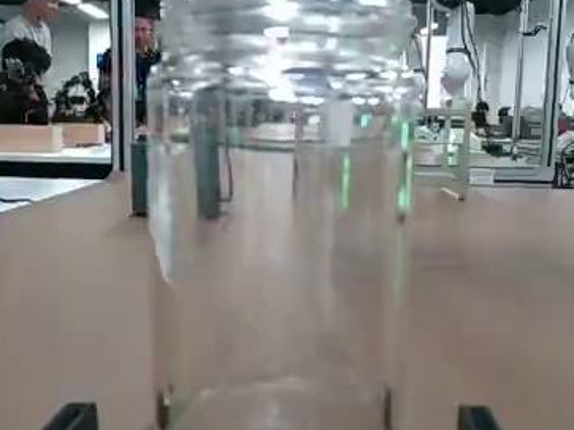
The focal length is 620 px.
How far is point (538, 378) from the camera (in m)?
0.34
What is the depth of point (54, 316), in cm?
41.4
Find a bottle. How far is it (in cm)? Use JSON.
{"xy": [283, 97], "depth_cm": 10.9}
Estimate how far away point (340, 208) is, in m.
0.11
